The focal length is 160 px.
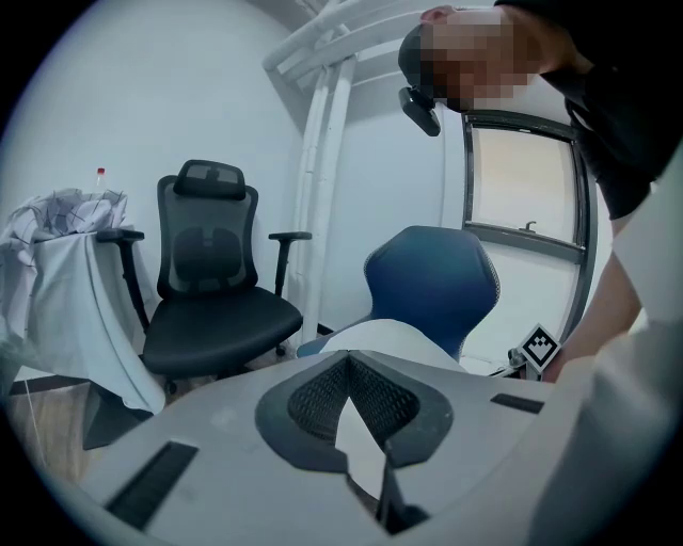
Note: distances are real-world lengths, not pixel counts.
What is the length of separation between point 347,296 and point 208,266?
0.764 meters

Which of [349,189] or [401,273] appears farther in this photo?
[349,189]

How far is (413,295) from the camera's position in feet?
1.771

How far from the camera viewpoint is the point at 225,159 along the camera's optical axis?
661 mm

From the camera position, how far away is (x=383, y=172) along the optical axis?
781 millimetres

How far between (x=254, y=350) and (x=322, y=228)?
24.32 inches

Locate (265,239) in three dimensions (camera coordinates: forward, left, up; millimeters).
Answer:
(1005, 524, 221)

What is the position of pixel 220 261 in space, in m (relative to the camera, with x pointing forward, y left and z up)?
(0.655, 0.583, 0.051)

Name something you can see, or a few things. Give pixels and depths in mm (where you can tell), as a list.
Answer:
- cushion [383,335]
- blue chair [433,278]: 498 mm

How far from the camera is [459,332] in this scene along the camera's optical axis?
43.2cm

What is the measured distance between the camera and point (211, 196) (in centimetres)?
60.4

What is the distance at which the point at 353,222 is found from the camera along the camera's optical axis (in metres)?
0.914

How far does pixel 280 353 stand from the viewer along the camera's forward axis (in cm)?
88.2

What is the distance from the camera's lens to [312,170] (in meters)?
0.774

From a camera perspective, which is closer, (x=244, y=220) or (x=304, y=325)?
(x=244, y=220)

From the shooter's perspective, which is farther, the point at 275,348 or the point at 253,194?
the point at 275,348

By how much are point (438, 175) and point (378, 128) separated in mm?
476

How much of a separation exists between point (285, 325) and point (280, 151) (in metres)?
1.126
